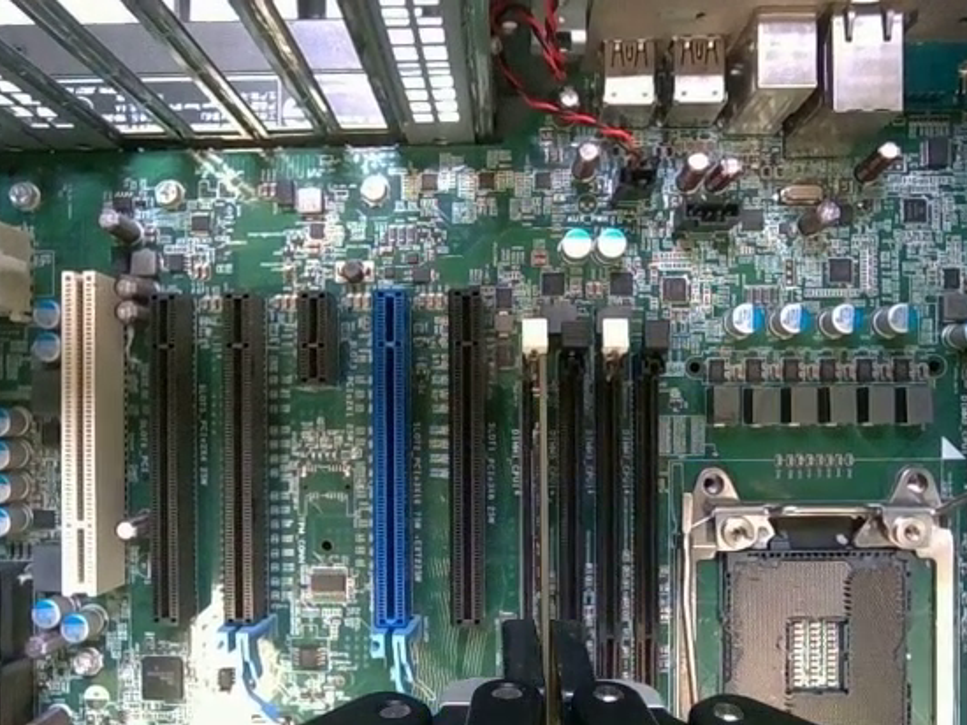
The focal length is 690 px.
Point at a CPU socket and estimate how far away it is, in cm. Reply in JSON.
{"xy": [816, 650], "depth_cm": 18.9}
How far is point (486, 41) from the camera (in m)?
0.149
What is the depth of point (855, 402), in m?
0.186
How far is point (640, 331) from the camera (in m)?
0.191
